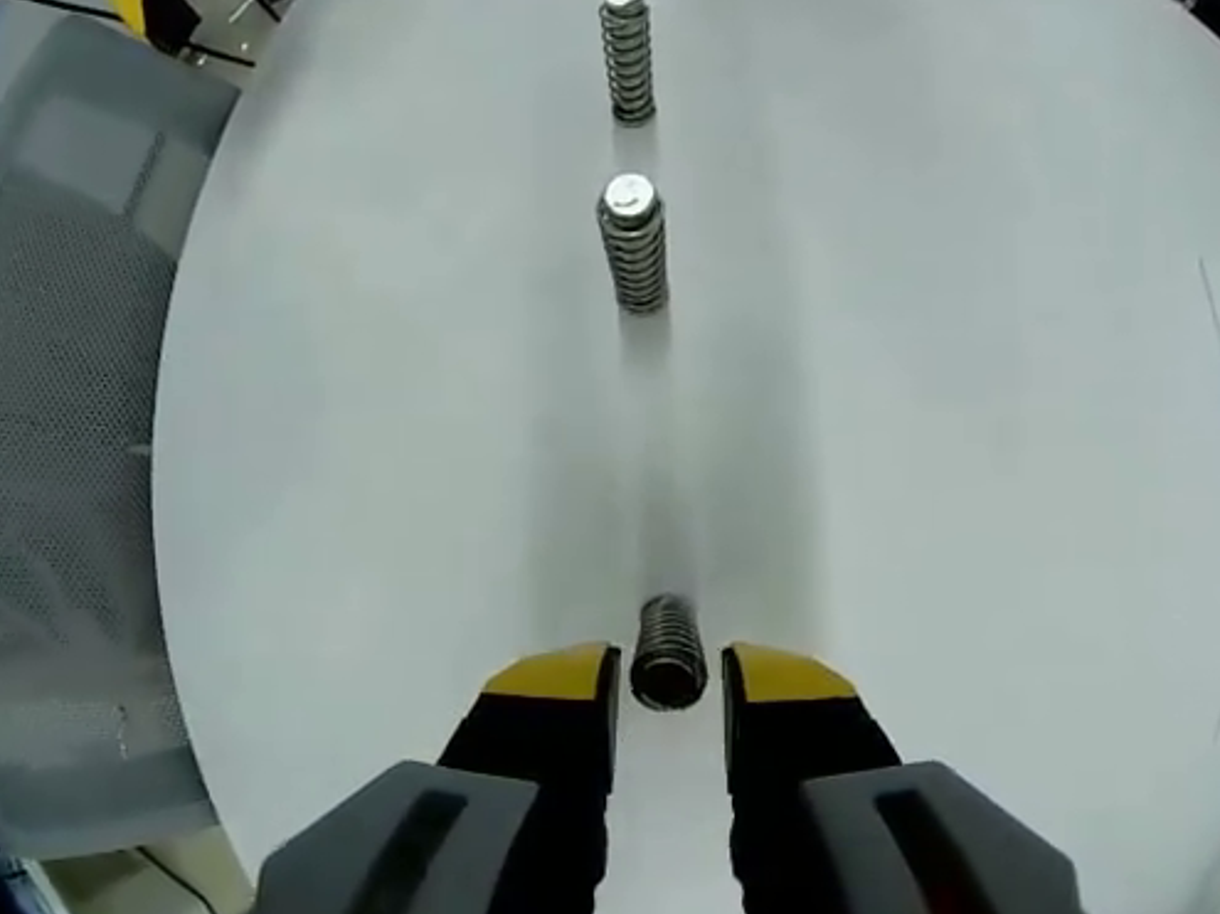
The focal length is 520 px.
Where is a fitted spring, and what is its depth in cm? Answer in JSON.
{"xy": [632, 230], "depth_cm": 11.3}
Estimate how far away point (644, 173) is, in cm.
17.3
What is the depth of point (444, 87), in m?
0.183
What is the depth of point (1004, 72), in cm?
18.4
